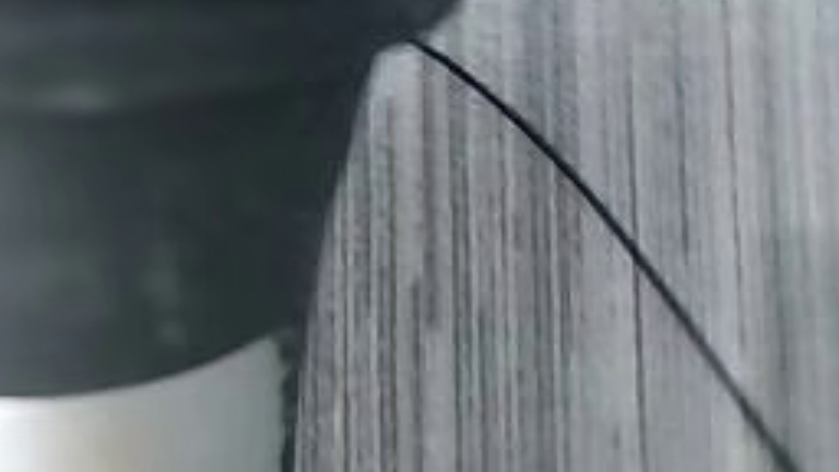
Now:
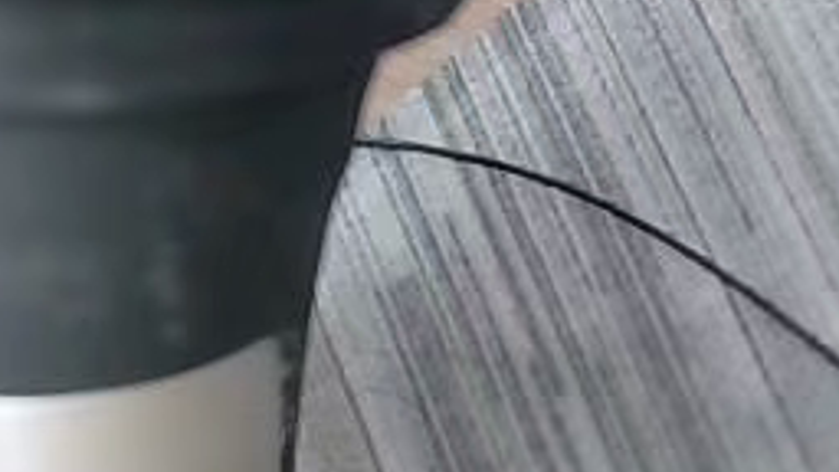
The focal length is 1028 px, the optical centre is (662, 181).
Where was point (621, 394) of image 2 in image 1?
[492, 353]
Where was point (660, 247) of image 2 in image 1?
[591, 227]
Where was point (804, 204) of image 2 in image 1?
[749, 247]
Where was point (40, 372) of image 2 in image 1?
on the gripper
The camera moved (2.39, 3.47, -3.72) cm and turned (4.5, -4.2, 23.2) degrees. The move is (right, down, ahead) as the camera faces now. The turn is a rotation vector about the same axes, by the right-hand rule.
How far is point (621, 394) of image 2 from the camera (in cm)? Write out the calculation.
Match in image 1: (492, 353)
Lens distortion: small
Without the rotation = (492, 353) rotated by (-4.5, 4.2, -23.2) degrees = (663, 473)
Disparity in y = 473 − 394 = 79 px
Pixels from centre = 473 − 181 = 292 px
Depth = (focal length × move down − pixels from centre × move ahead) / disparity = (1028 × 3.47 − 292 × (-3.72)) / 79 = (3567.16 − (-1086.24)) / 79 = 4653.4 / 79 = 58.9 cm
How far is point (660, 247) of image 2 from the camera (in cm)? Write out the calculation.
Match in image 1: (591, 227)
Lens distortion: small
Without the rotation = (591, 227) rotated by (-4.5, 4.2, -23.2) degrees = (704, 315)
Disparity in y = 315 − 247 = 68 px
Pixels from centre = 315 − 181 = 134 px
Depth = (focal length × move down − pixels from centre × move ahead) / disparity = (1028 × 3.47 − 134 × (-3.72)) / 68 = (3567.16 − (-498.48)) / 68 = 4065.64 / 68 = 59.8 cm
